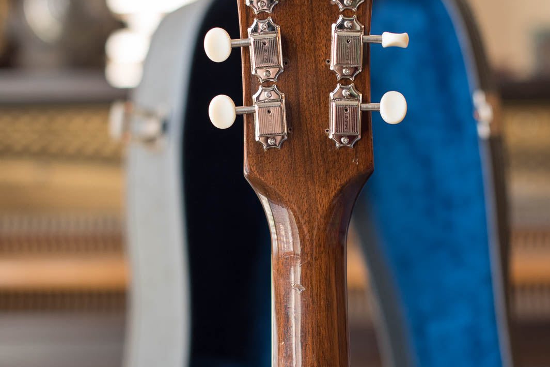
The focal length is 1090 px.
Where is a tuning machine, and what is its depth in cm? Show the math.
Position in the image: (352, 112)
Edges: (330, 121), (405, 101)
Size in pixels = √((405 - 330)² + (121 - 101)²) = 78 px
True size ≈ 4.5 cm
Depth = focal length × true size / size in pixels = 1090 × 4.5 / 78 = 62.9 cm
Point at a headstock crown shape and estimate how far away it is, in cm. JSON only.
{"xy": [304, 50], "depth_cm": 62.8}
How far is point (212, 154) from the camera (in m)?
0.81
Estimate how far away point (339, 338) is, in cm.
63.6
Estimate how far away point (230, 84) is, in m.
0.83
